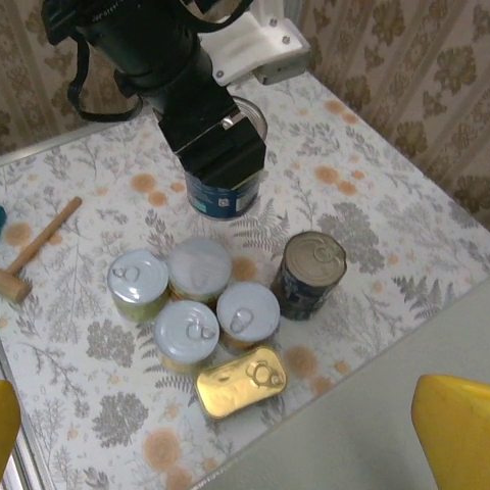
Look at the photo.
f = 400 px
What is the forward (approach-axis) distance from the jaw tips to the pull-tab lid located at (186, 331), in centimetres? 29.9 cm
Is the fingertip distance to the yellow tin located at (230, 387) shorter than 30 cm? no
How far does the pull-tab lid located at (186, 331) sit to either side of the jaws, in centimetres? left by 2.7 cm
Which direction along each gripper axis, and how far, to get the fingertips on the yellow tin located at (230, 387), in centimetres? right by 2.1 cm, down by 25.1 cm and forward by 25.6 cm
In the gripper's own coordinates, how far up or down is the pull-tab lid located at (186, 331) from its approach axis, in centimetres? down by 20.8 cm
